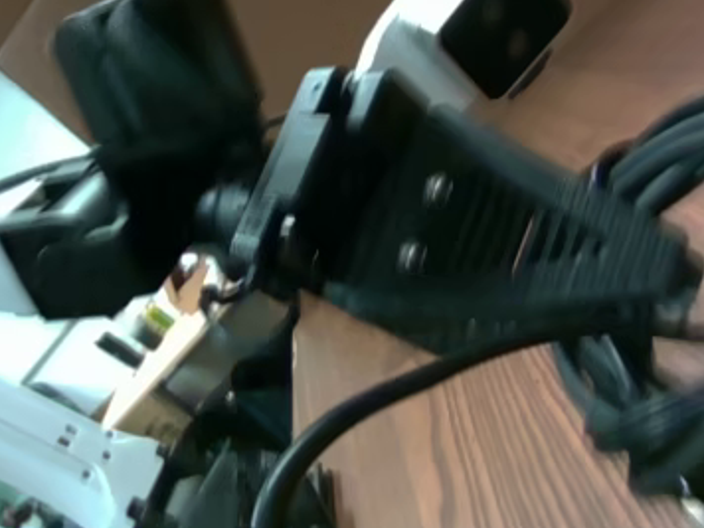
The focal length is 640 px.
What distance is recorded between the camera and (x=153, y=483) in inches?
16.16

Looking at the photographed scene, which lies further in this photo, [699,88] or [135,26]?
[699,88]

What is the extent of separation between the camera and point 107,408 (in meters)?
2.327

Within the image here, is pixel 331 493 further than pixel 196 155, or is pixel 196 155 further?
pixel 331 493

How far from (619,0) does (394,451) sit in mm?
634

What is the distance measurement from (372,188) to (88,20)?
0.123m

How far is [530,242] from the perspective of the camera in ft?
0.537

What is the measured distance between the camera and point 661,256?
0.488ft

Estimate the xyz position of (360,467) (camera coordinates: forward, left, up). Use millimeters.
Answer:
(580, -6, -181)

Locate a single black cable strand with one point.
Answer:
[424,380]

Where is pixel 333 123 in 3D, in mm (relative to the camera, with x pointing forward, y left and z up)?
(179, 6, 39)

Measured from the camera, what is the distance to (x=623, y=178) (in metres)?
0.163

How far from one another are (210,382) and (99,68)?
7.216 ft

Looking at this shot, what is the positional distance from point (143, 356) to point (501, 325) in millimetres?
2255

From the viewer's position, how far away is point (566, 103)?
75.6 cm

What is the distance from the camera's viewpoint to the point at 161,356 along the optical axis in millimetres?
2154

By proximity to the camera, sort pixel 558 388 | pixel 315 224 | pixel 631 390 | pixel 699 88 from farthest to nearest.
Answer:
pixel 699 88
pixel 558 388
pixel 315 224
pixel 631 390

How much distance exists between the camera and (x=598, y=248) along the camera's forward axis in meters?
0.156
